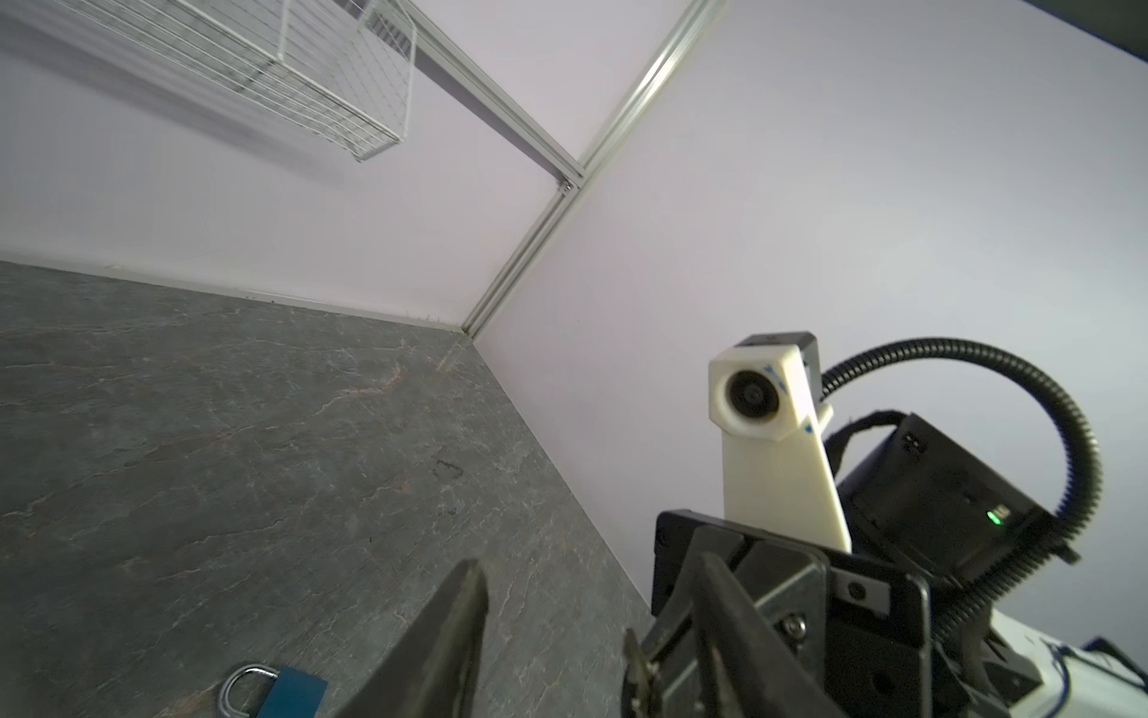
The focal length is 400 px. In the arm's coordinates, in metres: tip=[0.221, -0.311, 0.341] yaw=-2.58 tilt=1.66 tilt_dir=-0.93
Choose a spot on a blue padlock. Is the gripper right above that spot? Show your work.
Blue padlock: pixel (296, 689)
Going straight down, the gripper lands: below the image
Error right in the image ~ -0.009 m
Error up in the image ~ 0.127 m
Image right, in the arm's axes = (cos(yaw), sin(yaw)) = (cos(-2.58), sin(-2.58)) = (-0.846, -0.533)
Image up, in the arm's axes = (-sin(yaw), cos(yaw)) = (0.533, -0.846)
Move = error right * image right + error up * image up = -0.009 * (-0.846, -0.533) + 0.127 * (0.533, -0.846) = (0.075, -0.103) m
Target = tip + move = (0.221, -0.311) + (0.075, -0.103) = (0.296, -0.414) m
Length of the move = sqrt(0.075**2 + (-0.103)**2) = 0.127 m
Lined up (within 0.02 m)? 0.127 >= 0.02, so no
